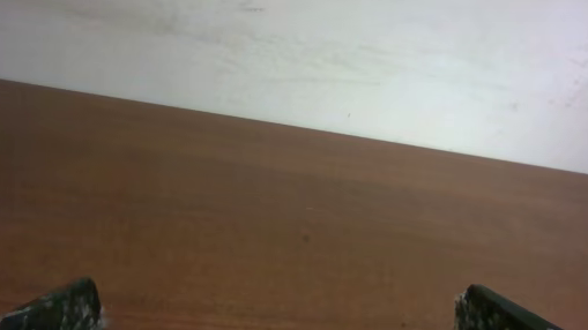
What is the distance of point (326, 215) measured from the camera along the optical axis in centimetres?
42.6

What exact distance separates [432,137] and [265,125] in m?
0.29

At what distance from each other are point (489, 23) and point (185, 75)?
478 millimetres

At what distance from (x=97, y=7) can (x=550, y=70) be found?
713 mm

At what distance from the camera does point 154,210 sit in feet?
1.24

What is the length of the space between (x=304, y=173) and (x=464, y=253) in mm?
214

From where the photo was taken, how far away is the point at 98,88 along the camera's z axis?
0.61m

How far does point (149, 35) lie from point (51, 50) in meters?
0.16

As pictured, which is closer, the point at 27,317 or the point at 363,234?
the point at 27,317

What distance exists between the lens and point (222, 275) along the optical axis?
31.9 centimetres

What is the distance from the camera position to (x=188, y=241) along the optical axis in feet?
1.14

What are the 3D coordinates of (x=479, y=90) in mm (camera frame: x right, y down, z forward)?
(306, -123, 620)

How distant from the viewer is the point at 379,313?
314 millimetres

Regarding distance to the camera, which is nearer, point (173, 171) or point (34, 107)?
point (173, 171)

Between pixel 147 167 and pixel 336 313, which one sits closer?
pixel 336 313

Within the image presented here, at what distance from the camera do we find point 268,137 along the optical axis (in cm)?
58.0

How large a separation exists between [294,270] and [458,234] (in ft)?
0.71

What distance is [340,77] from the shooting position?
1.995 feet

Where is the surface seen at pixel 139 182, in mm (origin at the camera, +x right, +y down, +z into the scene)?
(-173, 20, 415)

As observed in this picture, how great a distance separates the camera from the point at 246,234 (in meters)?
0.37

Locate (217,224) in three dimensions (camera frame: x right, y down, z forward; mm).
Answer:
(-77, 60, 377)

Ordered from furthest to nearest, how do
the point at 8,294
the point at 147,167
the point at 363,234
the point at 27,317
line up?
the point at 147,167
the point at 363,234
the point at 8,294
the point at 27,317

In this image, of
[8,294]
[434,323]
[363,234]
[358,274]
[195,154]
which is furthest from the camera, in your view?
[195,154]
